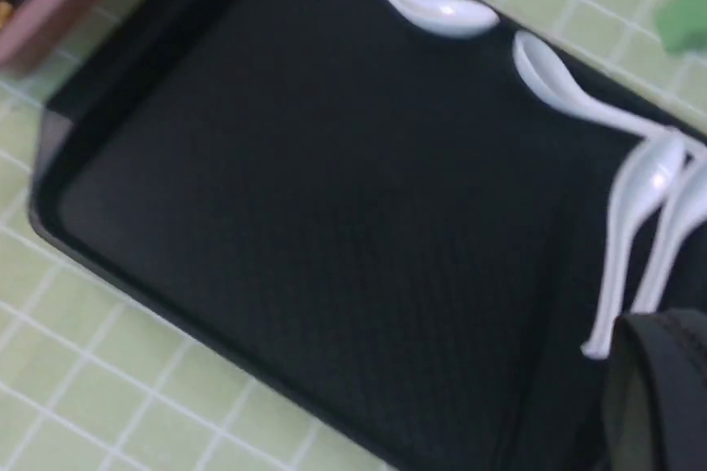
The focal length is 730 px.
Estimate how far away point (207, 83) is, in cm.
50.0
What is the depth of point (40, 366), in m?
0.445
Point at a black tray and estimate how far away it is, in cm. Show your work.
Location: (314, 178)
Opposite edges: (119, 28), (587, 329)
Size in the image = √((587 - 119)² + (329 - 28)²) = 556 px
True size ≈ 35.9 cm
Depth = focal length × true size / size in the image = 730 × 35.9 / 556 = 47.1 cm
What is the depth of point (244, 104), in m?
0.498
